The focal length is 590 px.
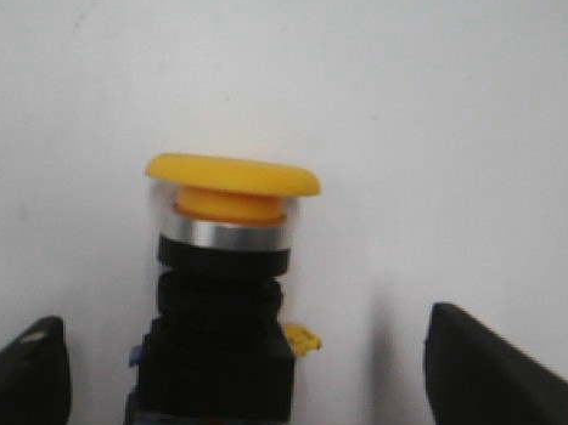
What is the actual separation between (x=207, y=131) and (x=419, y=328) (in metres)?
0.071

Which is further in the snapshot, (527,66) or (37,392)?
(527,66)

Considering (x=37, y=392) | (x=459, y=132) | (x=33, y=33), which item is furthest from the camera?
(x=459, y=132)

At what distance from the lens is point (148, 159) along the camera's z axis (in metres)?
0.133

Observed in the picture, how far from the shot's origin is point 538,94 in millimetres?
149

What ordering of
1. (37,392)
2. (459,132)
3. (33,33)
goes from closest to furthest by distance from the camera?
(37,392) < (33,33) < (459,132)

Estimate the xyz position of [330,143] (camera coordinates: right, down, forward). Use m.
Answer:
(0.011, -0.016, 0.141)

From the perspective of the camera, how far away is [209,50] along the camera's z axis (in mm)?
133

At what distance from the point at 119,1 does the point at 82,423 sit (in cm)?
9.6

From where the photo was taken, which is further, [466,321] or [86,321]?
[86,321]

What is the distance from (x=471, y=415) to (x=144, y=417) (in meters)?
0.055

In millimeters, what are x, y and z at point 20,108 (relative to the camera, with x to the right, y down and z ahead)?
(-57, -23, 126)

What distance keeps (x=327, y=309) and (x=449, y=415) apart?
0.139 ft

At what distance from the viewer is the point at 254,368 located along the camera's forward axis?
0.107 meters

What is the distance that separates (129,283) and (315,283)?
0.144ft

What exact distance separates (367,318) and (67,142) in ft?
0.268

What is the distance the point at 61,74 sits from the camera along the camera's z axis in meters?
0.127

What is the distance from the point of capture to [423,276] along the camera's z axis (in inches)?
5.86

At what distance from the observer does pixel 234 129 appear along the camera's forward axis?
0.447 feet

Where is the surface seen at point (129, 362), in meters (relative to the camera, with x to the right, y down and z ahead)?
(-0.035, 0.034, 0.136)

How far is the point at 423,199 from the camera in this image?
0.147 meters

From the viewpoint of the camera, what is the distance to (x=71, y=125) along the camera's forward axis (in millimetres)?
129
